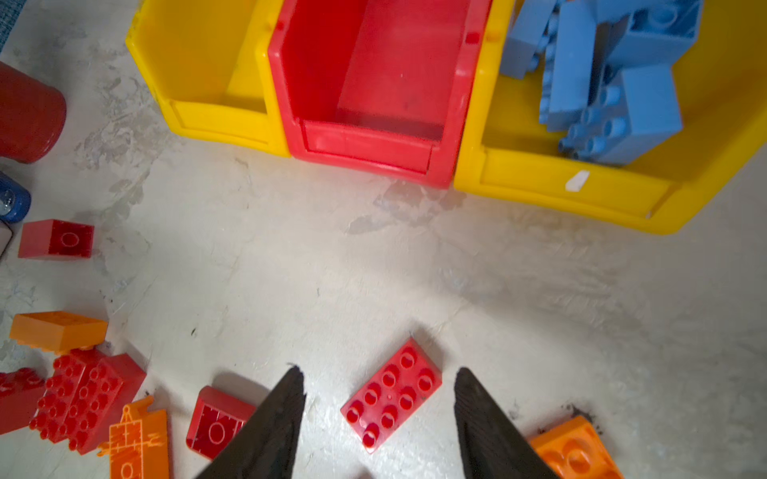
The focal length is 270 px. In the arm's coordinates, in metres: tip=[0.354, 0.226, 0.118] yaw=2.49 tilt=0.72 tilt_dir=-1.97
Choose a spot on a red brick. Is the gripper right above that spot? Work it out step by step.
Red brick: pixel (391, 394)
Going straight down, the gripper lands at: (408, 350)
Offset right in the image ≈ -0.012 m
Offset up in the image ≈ -0.027 m
Image right, in the arm's axes = (cos(yaw), sin(yaw)) = (cos(2.49), sin(2.49)) = (-0.795, 0.606)
Image up, in the arm's axes = (-sin(yaw), cos(yaw)) = (-0.606, -0.795)
Move = offset right × image right + offset up × image up = -0.012 × (-0.795, 0.606) + (-0.027) × (-0.606, -0.795) = (0.026, 0.014) m
Goal = tip + move = (0.354, 0.226) + (0.026, 0.014) = (0.380, 0.240) m
Length of the move = √(0.026² + 0.014²) = 0.030 m
Lined up (within 0.02 m)? 0.030 ≥ 0.02, so no
